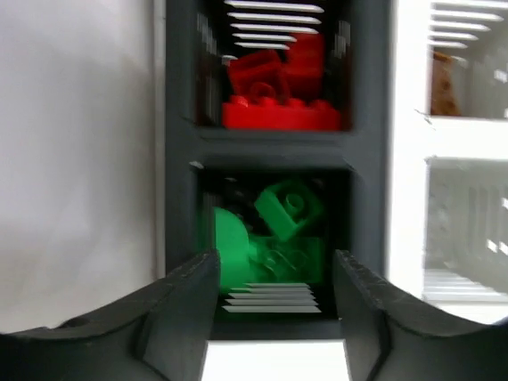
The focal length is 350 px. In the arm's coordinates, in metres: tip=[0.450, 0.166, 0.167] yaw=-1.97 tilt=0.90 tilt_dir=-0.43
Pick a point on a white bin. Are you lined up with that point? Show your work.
White bin: pixel (405, 133)
Going straight down, the gripper lands at: (274, 245)
Gap right in the image ≈ 0.064 m
Gap up in the image ≈ 0.057 m
Image right, in the arm's axes = (cos(yaw), sin(yaw)) = (cos(-1.97), sin(-1.97)) = (-0.389, -0.921)
Image up, in the arm's axes = (-sin(yaw), cos(yaw)) = (0.921, -0.389)
Move = gap right × image right + gap up × image up = 0.064 × (-0.389, -0.921) + 0.057 × (0.921, -0.389) = (0.028, -0.081) m
Goal = tip + move = (0.450, 0.166) + (0.028, -0.081) = (0.478, 0.085) m
Distance to move = √(0.028² + (-0.081)²) = 0.086 m
Lined up (within 0.02 m)? 0.086 ≥ 0.02, so no
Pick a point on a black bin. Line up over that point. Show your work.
Black bin: pixel (178, 133)
Going straight down, the gripper lands at: (274, 245)
Gap right in the image ≈ -0.044 m
Gap up in the image ≈ 0.056 m
Image right, in the arm's axes = (cos(yaw), sin(yaw)) = (cos(-1.97), sin(-1.97)) = (-0.389, -0.921)
Image up, in the arm's axes = (-sin(yaw), cos(yaw)) = (0.921, -0.389)
Move = gap right × image right + gap up × image up = -0.044 × (-0.389, -0.921) + 0.056 × (0.921, -0.389) = (0.069, 0.019) m
Goal = tip + move = (0.450, 0.166) + (0.069, 0.019) = (0.519, 0.185) m
Distance to move = √(0.069² + 0.019²) = 0.072 m
Lined up to begin with (within 0.02 m)? 0.072 ≥ 0.02, so no
